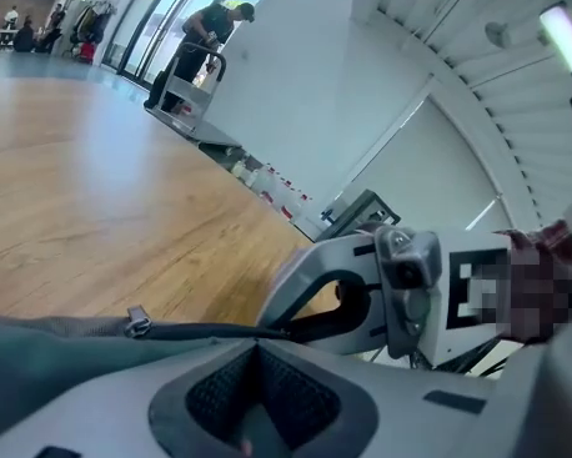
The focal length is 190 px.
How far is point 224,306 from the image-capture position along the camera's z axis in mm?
164

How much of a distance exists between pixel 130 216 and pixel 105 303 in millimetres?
102

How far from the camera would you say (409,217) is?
236.3 centimetres

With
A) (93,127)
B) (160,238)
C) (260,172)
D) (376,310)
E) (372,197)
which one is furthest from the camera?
(260,172)

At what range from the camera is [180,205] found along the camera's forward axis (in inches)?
8.95

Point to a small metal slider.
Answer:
[140, 325]

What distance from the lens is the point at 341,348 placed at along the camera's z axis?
12.3cm

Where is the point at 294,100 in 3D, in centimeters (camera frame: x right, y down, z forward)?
(14.1, -155.7, 208.7)

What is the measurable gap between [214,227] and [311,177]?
2239 mm

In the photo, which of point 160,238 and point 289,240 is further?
point 289,240

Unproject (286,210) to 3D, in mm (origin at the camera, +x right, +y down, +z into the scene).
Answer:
(10, -222, 2238)

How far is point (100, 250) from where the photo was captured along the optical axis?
0.112m

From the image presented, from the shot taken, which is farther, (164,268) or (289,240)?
(289,240)

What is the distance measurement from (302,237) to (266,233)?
12.5 cm

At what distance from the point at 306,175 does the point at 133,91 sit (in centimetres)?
311.5

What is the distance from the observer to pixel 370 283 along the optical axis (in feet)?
0.438

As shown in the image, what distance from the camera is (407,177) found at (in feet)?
7.309

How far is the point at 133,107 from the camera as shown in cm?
36.7

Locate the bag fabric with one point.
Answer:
(8,362)
